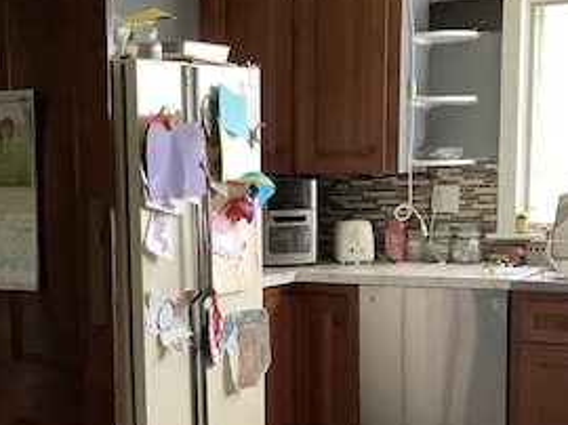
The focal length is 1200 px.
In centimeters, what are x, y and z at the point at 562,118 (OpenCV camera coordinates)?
(111, -37, 505)

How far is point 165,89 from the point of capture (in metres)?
3.58

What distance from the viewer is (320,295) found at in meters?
4.78

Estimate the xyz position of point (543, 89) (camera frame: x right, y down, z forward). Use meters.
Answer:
(1.04, -0.49, 5.07)

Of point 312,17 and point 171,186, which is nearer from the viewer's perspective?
point 171,186

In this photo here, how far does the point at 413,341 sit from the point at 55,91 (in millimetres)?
1845

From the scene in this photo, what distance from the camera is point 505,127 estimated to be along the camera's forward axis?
5076 millimetres

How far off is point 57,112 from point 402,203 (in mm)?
2163

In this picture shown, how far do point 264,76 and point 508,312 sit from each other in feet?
4.77

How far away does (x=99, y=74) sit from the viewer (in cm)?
338

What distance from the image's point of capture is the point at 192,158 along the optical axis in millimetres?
3634

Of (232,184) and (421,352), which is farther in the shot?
(421,352)

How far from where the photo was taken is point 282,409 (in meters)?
4.76

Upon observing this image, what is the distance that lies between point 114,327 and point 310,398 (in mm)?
1582

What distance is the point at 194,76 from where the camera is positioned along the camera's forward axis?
3.74 meters

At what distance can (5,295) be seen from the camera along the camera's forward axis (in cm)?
354

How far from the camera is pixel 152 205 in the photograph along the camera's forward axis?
3.48 m

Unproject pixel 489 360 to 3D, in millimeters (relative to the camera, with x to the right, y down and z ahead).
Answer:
(752, 548, 4503)

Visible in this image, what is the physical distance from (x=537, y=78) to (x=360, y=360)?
1.37 m

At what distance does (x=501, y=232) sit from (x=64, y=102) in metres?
2.28

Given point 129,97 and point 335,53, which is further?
point 335,53
